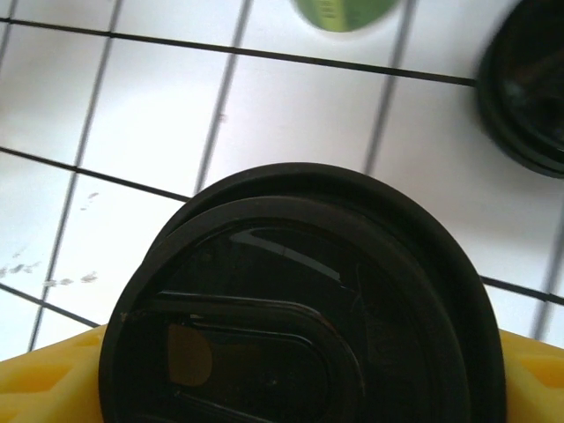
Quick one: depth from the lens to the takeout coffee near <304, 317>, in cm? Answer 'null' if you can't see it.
roughly 6.7 centimetres
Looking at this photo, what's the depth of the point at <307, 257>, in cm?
roughly 6.8 centimetres
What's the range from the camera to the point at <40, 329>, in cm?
roughly 24.9 centimetres
